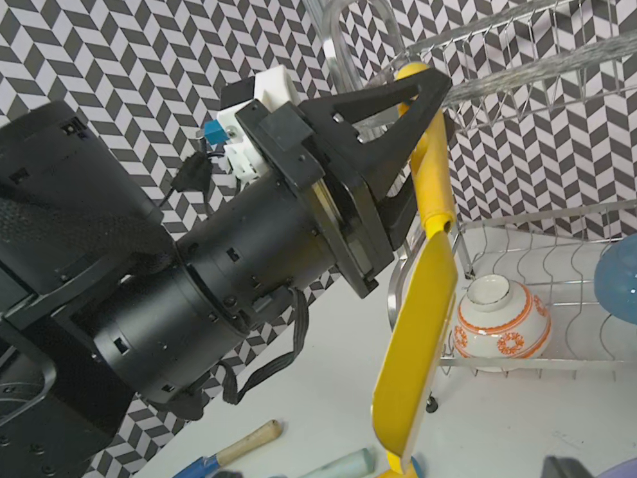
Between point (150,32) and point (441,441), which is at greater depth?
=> point (150,32)
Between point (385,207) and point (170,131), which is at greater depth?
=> point (170,131)
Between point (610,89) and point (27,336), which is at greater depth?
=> point (610,89)
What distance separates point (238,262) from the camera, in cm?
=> roughly 20.1 cm
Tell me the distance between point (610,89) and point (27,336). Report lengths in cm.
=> roughly 57.4 cm
